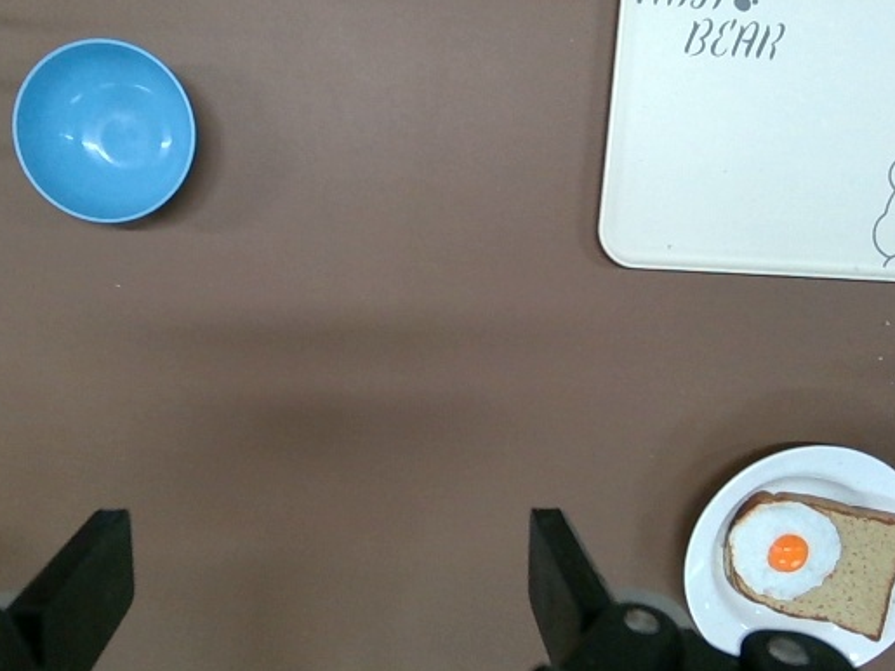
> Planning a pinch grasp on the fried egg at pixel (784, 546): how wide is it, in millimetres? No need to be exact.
93 mm
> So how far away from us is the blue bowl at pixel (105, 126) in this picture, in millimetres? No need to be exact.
534 mm
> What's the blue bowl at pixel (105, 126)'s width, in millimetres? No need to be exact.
134 mm
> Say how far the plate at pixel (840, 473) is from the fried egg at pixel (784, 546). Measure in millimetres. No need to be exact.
79 mm
